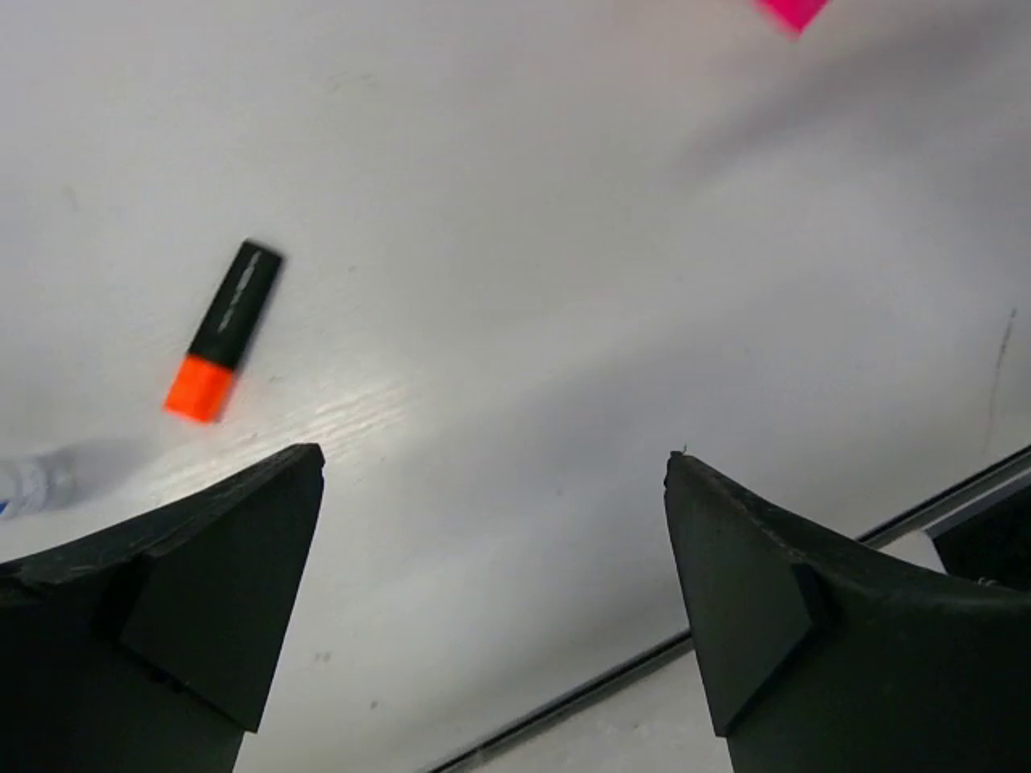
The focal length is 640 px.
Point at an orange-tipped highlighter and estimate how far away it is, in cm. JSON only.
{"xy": [205, 377], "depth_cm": 34.2}
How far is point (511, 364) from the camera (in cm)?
37.8
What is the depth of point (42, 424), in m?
0.346
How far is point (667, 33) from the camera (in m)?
0.400
